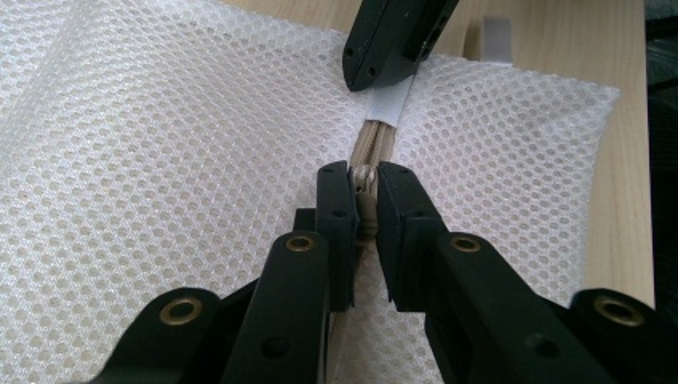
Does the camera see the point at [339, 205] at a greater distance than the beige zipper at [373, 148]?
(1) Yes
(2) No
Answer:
2
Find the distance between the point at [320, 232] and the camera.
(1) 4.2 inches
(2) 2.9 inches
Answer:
2
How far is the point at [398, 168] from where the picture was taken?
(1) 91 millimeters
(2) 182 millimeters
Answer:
1
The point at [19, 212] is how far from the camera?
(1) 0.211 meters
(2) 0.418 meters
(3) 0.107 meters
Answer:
3
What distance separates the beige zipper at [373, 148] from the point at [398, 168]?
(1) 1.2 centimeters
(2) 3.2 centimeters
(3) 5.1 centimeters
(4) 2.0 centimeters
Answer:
2
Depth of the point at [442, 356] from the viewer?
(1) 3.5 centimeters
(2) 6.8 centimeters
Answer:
2
